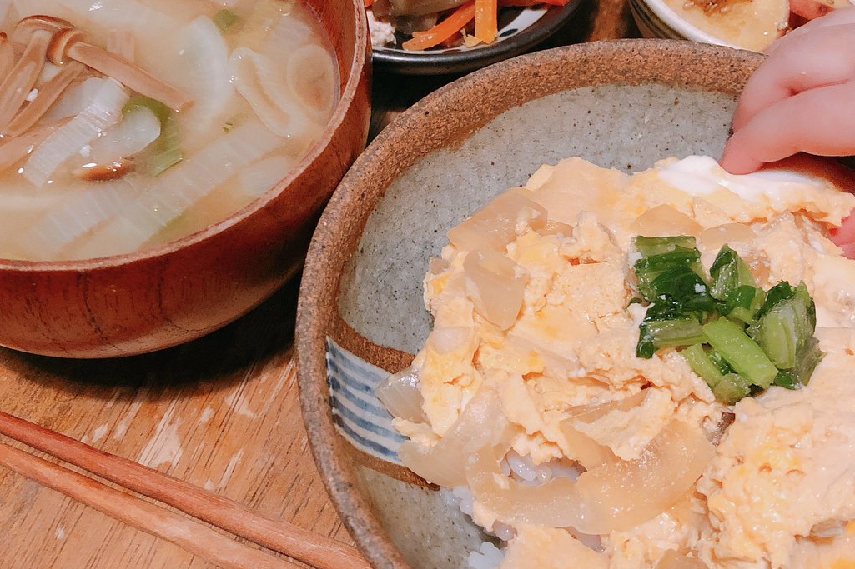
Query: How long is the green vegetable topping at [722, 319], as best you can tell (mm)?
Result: 55 mm
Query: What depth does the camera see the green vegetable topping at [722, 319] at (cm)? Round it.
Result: 32 cm
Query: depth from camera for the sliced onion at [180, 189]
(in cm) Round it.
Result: 34 cm
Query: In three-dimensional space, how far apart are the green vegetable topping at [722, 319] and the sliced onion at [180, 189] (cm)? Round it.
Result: 15 cm
